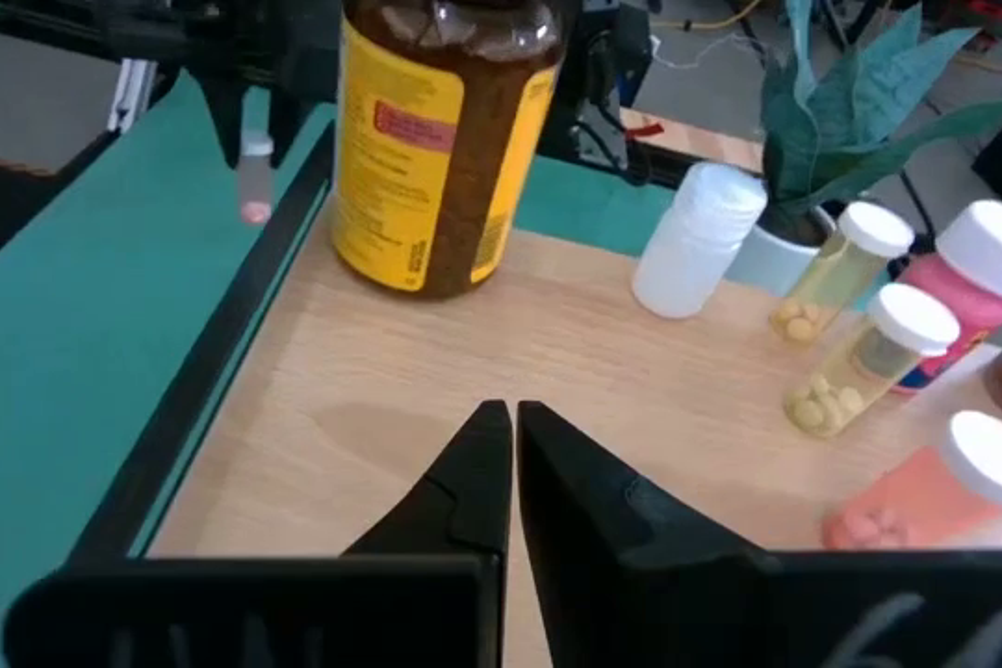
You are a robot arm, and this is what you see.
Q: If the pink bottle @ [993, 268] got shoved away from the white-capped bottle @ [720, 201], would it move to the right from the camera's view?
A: yes
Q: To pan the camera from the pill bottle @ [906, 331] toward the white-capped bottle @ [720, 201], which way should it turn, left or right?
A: left
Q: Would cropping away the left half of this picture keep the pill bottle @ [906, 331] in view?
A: yes
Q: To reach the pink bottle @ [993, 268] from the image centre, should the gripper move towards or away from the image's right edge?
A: towards
